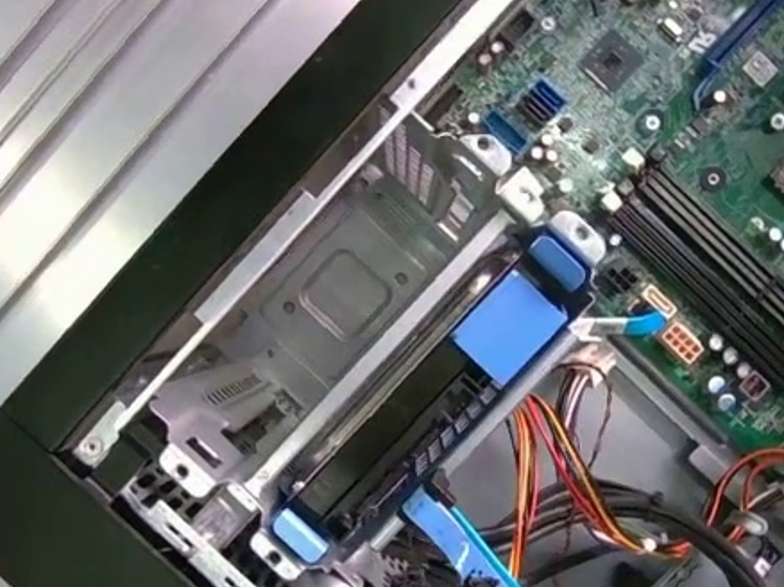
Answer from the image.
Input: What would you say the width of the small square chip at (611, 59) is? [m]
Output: The small square chip at (611, 59): about 0.022 metres.
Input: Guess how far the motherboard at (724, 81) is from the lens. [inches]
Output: Its depth is about 13.0 inches.
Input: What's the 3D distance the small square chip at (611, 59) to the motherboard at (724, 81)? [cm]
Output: Looks like 5.5 centimetres.
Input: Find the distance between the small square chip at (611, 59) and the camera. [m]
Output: Looks like 0.329 metres.
